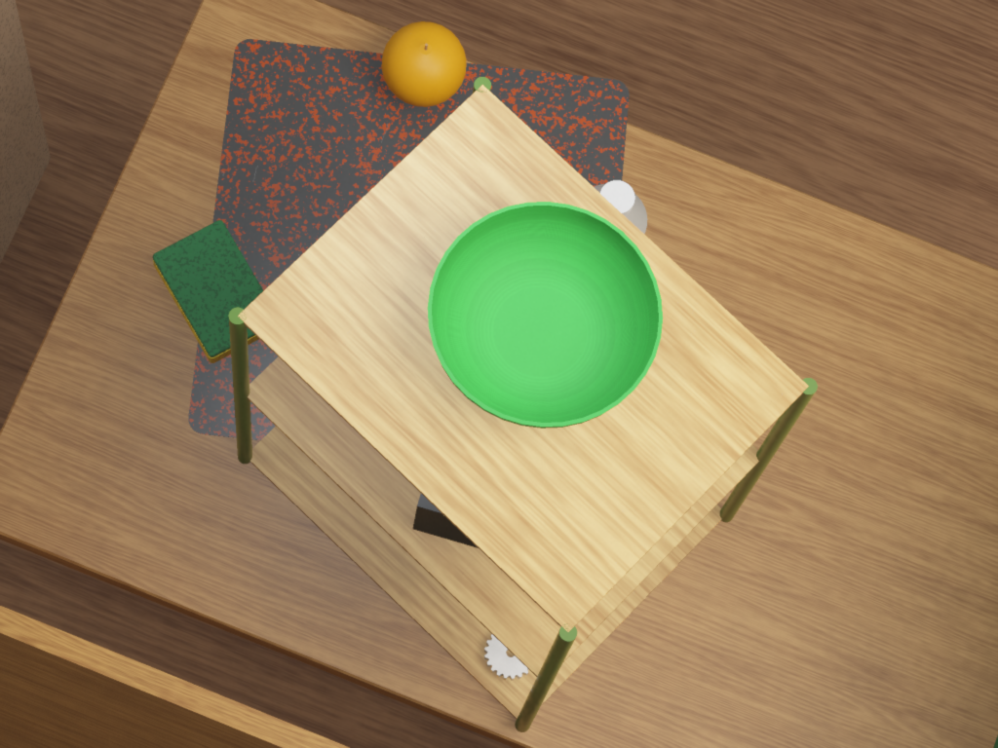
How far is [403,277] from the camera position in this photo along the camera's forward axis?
84.43 inches

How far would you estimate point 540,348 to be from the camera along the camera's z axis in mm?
2132

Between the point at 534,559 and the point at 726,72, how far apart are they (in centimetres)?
156.2

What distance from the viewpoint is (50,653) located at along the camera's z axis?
224.8 cm

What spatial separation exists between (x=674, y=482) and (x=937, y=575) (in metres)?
0.513

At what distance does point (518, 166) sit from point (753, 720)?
0.601 metres

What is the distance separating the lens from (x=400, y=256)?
84.60 inches

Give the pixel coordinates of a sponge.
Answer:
[209, 284]

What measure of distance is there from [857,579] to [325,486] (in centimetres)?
48.3

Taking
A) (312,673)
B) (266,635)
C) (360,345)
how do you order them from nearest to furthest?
(360,345) < (266,635) < (312,673)

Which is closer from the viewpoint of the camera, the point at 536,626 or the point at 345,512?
the point at 536,626

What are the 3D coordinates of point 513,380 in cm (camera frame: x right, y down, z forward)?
(1.1, 0.5, 212.3)

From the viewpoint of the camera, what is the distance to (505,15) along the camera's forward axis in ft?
11.624

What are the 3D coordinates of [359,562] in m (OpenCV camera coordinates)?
(-0.123, 0.166, 2.504)

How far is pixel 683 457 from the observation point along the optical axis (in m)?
2.121

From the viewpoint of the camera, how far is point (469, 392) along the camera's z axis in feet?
6.787

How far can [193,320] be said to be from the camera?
2.534 metres

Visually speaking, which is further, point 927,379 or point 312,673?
point 312,673
